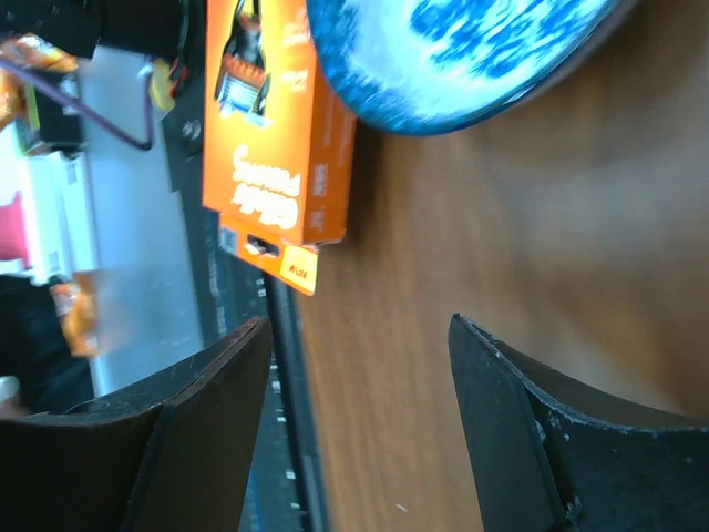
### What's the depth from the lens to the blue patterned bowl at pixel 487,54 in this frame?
Its depth is about 152 mm.

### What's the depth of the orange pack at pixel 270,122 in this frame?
Its depth is about 197 mm.

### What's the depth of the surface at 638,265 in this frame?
Its depth is about 140 mm.

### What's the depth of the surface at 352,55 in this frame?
Its depth is about 158 mm.

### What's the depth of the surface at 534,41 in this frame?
Its depth is about 141 mm.

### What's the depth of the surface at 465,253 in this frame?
Its depth is about 187 mm.

